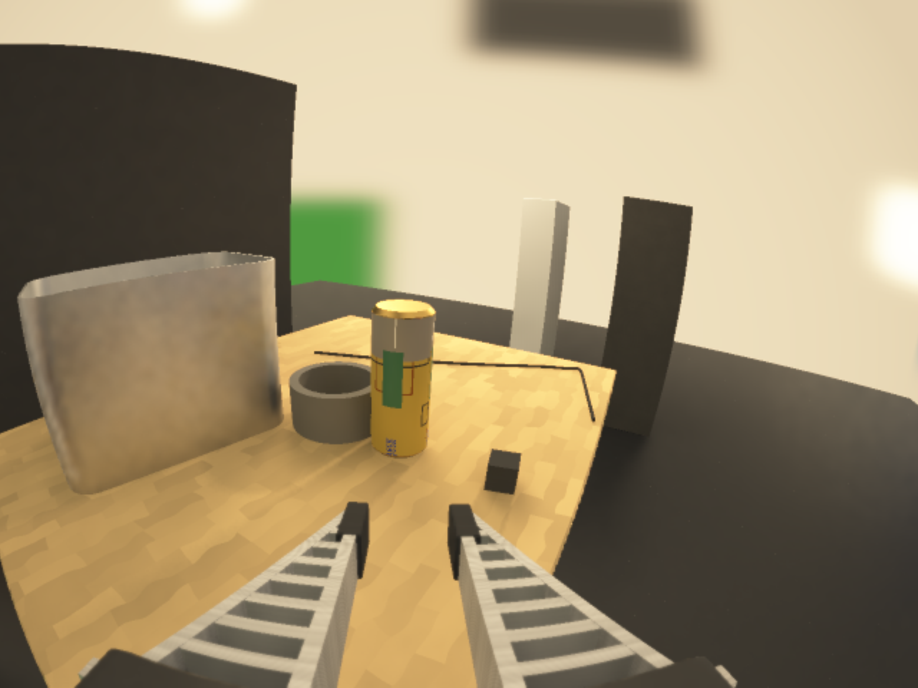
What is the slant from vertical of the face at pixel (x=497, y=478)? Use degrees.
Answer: 0
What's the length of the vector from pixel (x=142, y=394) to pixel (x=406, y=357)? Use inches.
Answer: 9
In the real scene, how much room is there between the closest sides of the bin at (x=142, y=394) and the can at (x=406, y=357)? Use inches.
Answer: 4
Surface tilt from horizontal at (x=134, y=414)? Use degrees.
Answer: 90
